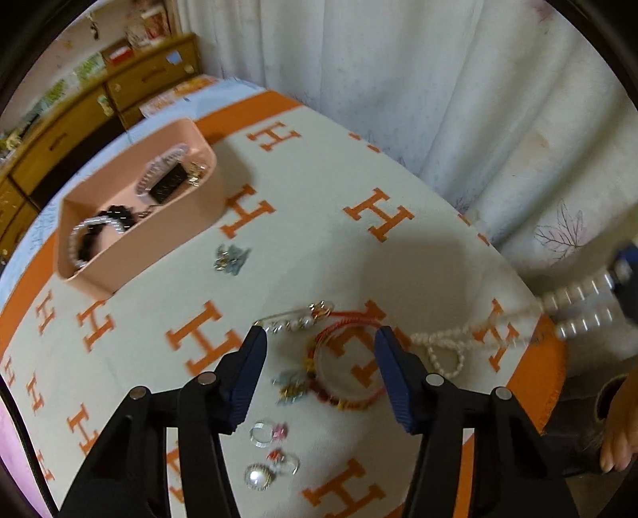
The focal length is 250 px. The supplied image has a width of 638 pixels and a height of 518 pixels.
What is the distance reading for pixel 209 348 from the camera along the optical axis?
0.499 ft

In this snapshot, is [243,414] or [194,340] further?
[194,340]

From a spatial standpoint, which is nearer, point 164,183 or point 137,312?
point 137,312

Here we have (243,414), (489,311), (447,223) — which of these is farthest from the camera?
(447,223)

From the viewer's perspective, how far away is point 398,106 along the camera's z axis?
29.7 cm

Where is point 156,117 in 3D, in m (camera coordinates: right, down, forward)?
(-0.261, -0.248, 0.275)

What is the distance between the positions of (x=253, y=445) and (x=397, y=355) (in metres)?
0.117

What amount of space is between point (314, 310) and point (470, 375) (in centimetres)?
13.3

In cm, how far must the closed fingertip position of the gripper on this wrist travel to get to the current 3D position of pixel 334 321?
3.6

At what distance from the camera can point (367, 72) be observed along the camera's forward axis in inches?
10.08

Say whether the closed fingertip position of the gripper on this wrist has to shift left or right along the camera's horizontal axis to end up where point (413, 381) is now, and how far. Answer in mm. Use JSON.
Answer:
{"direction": "right", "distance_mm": 33}

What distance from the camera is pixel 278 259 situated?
0.597 feet

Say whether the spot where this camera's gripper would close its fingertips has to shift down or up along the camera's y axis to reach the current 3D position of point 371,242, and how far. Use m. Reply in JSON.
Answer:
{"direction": "up", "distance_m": 0.057}

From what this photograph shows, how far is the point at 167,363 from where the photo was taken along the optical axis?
0.474 ft

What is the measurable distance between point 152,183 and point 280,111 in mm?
185

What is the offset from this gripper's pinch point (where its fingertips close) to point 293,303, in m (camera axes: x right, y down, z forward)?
(-0.017, -0.012, 0.038)

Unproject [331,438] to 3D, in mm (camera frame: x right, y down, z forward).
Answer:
(9, 109, 133)

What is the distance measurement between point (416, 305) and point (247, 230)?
14.5 centimetres

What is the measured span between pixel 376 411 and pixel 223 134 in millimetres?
313

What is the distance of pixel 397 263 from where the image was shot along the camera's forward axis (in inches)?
7.31

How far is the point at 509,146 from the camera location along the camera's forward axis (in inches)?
7.81

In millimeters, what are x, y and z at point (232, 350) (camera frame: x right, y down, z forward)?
(-58, 54, 153)

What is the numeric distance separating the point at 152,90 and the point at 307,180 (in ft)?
2.778

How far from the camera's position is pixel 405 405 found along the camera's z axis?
6.9 centimetres

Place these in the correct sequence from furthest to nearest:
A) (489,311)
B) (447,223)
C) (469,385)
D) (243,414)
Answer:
(447,223) → (489,311) → (469,385) → (243,414)

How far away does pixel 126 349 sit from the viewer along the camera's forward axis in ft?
0.472
